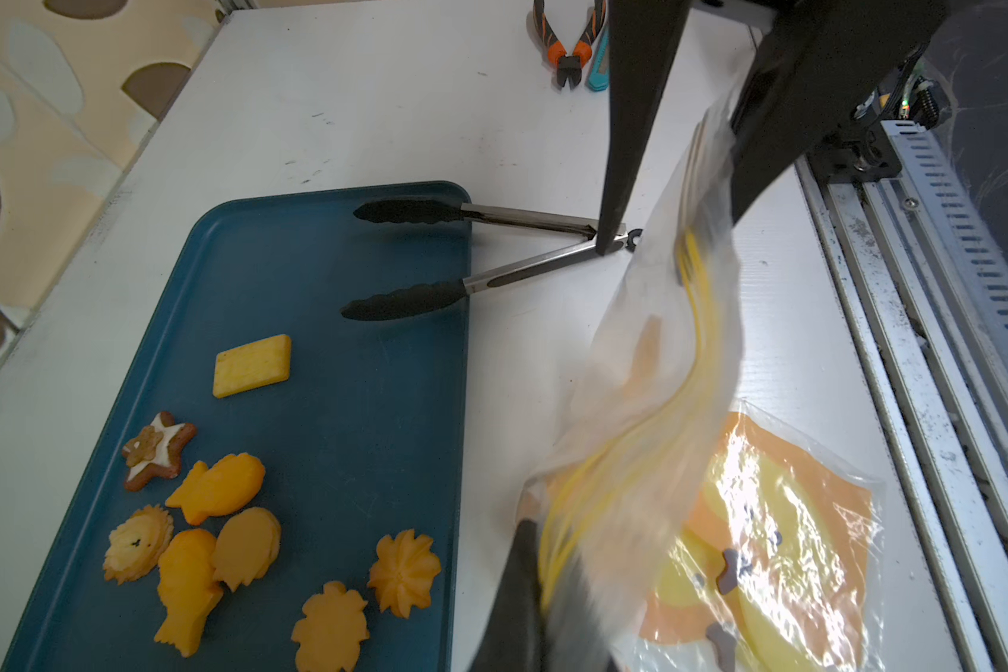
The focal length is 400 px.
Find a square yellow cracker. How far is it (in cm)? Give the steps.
Location: (252, 366)
Edge pixels: (214, 376), (290, 355)
Span in pixels = sqrt((290 - 214)^2 + (376 - 355)^2) = 79 px
True span: about 5.8 cm
Distance from the camera = focal length * true span / span in pixels = 400 * 5.8 / 79 = 29.4 cm
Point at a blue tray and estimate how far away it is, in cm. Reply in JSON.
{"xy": [354, 433], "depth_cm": 28.3}
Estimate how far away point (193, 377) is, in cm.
31.3
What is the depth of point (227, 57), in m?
0.515
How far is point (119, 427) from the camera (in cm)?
29.6
